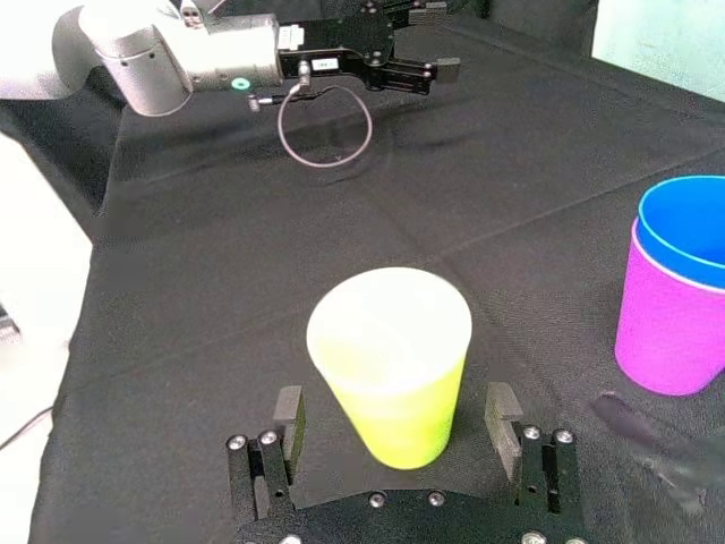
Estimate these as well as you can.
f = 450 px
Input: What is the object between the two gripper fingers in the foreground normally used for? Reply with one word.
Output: Drinking
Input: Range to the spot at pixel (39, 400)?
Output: Approximately 46.6in.
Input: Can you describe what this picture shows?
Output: A gripper is positioned around a yellow-green cup on a black cloth, with a blue cup stacked in a purple one to the right and another robot arm at the top left.
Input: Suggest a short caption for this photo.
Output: Robot gripper reaching for a cup
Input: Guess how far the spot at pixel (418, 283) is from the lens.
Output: Approximately 7.4in.
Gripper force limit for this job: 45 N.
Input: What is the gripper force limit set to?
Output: 45 N
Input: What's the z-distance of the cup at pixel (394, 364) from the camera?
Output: Approximately 8.0in.
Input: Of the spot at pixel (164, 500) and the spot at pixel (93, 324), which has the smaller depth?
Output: The spot at pixel (164, 500).
